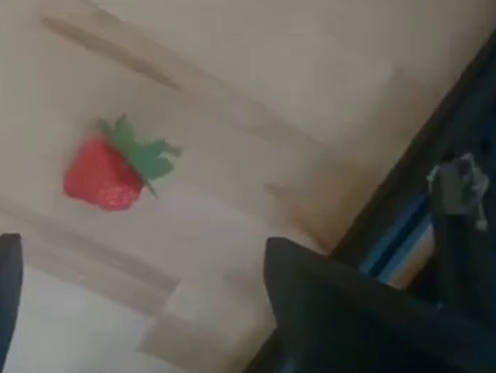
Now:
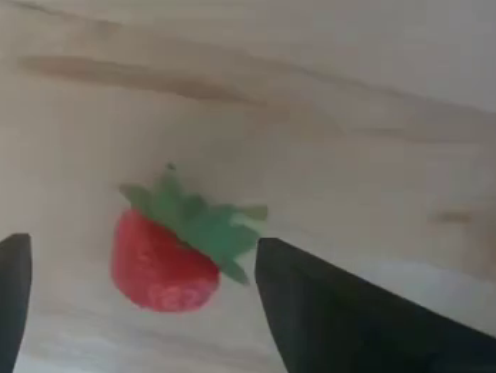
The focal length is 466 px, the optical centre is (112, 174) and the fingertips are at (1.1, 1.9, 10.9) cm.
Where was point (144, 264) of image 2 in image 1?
[100, 171]
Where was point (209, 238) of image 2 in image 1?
[144, 163]
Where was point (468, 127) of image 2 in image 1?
[288, 136]
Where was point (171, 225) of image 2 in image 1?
[123, 151]
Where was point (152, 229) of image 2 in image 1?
[109, 151]
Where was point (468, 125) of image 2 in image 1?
[288, 135]
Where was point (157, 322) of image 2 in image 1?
[81, 223]
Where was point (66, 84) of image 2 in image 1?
[69, 44]
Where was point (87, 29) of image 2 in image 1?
[93, 12]
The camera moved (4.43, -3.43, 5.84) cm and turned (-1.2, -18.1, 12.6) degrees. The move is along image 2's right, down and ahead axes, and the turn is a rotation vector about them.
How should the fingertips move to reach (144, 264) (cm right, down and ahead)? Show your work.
In image 1: (100, 171)
Lens distortion: small
With the camera's turn undone = (100, 171) rotated by (1.2, 18.1, -12.6) degrees = (248, 147)
Parallax in y = 147 − 264 = -117 px
Pixels from centre = 147 − 174 = -27 px
Depth = (focal length × move down − pixels from centre × move ahead) / parallax = (466 × (-3.43) − (-27) × 5.84) / (-117) = (-1598.38 − (-157.68)) / (-117) = -1440.7 / (-117) = 12.3 cm
Right of the camera = (x − centre x) × depth / focal length = (144 − 112) × 12.3 / 466 = 0.8 cm
Down from the camera = (y − centre y) × depth / focal length = (264 − 174) × 12.3 / 466 = 2.4 cm
From the fingertips = (right, down, depth) − fingertips = (0.8, 2.4, 12.3) − (1.1, 1.9, 10.9) = (-0.3, 0.5, 1.4) cm
Between the fingers? maybe
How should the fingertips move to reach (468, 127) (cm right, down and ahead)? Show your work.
In image 1: (288, 136)
Lens distortion: small
With the camera's turn undone = (288, 136) rotated by (1.2, 18.1, -12.6) degrees = (468, 54)
Parallax in y = 54 − 127 = -73 px
Pixels from centre = 54 − 174 = -120 px
Depth = (focal length × move down − pixels from centre × move ahead) / parallax = (466 × (-3.43) − (-120) × 5.84) / (-73) = (-1598.38 − (-700.8)) / (-73) = -897.58 / (-73) = 12.3 cm
Right of the camera = (x − centre x) × depth / focal length = (468 − 112) × 12.3 / 466 = 9.4 cm
Down from the camera = (y − centre y) × depth / focal length = (127 − 174) × 12.3 / 466 = -1.2 cm
From the fingertips = (right, down, depth) − fingertips = (9.4, -1.2, 12.3) − (1.1, 1.9, 10.9) = (8.3, -3.1, 1.4) cm
Between the fingers? no
